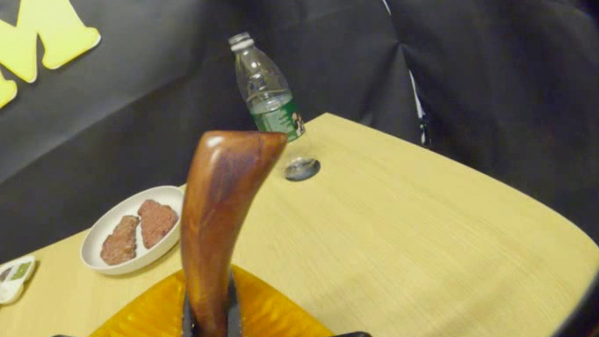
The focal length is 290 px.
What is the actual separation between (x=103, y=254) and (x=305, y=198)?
301 mm

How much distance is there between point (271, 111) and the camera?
35.0cm

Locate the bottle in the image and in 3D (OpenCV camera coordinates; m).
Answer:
(263,91), at (-0.041, -0.108, 0.341)

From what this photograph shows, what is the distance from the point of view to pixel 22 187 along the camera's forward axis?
41.1 cm

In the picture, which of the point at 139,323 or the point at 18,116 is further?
the point at 18,116

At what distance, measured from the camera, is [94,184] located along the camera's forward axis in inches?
19.81

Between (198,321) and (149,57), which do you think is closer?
(198,321)

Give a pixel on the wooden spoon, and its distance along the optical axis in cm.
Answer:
(217,215), 8.1 cm

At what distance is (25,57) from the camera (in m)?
0.346

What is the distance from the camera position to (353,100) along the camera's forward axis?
751mm

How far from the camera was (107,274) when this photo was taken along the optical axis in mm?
282

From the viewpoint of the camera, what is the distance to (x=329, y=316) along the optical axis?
200 millimetres

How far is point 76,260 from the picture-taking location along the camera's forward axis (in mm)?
341

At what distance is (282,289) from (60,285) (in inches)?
13.83

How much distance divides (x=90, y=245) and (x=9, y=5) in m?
0.668

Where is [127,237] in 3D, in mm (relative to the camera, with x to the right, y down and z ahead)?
(-244, 120, 349)

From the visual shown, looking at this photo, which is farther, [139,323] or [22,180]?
[22,180]

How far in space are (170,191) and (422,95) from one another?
2.548ft

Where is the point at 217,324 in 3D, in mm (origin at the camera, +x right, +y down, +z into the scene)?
(-27, 71, 95)
